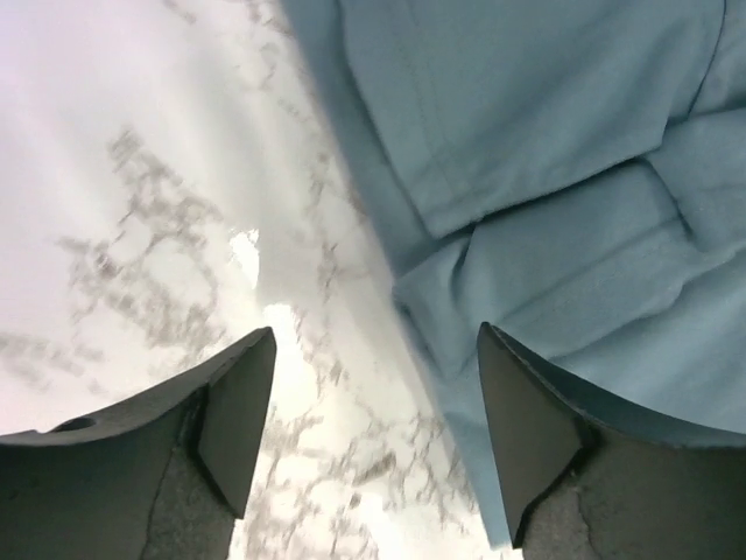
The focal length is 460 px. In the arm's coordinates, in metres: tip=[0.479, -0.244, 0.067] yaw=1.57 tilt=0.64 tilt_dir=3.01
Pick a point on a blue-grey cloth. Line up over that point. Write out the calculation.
Blue-grey cloth: pixel (544, 151)
Where the gripper would land: (363, 294)
Gap right in the picture ≈ 0.070 m
Gap up in the picture ≈ 0.061 m
Picture right, in the arm's axes = (cos(yaw), sin(yaw)) = (cos(1.57), sin(1.57)) = (0.001, 1.000)
Picture up, in the arm's axes = (-sin(yaw), cos(yaw)) = (-1.000, 0.001)
Move = gap right × picture right + gap up × picture up = 0.070 × (0.001, 1.000) + 0.061 × (-1.000, 0.001) = (-0.061, 0.070) m
New position = tip + move = (0.479, -0.244) + (-0.061, 0.070) = (0.418, -0.174) m
Distance to move = √((-0.061)² + 0.070²) = 0.093 m
Lined up before moving (within 0.02 m)? 0.093 ≥ 0.02, so no
